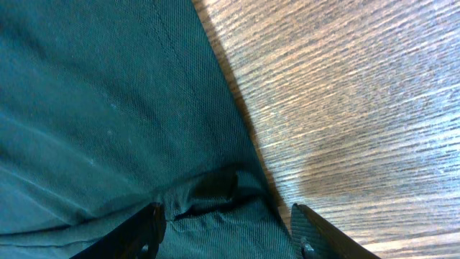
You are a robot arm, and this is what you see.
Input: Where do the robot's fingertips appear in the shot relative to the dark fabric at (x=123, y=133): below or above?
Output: below
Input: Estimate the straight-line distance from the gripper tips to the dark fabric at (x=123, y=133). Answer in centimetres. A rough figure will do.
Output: 7 cm
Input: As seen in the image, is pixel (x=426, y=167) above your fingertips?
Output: yes
